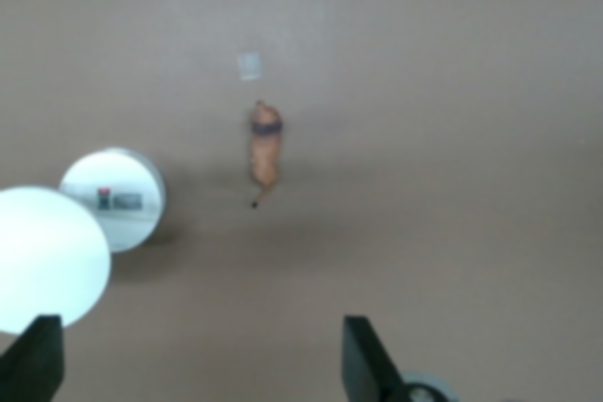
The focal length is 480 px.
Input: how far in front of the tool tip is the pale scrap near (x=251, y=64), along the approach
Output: Approx. 401 mm.
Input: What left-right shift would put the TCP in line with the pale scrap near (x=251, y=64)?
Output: Right 30 mm.
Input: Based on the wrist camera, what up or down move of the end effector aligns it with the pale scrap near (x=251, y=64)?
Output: Up 124 mm.
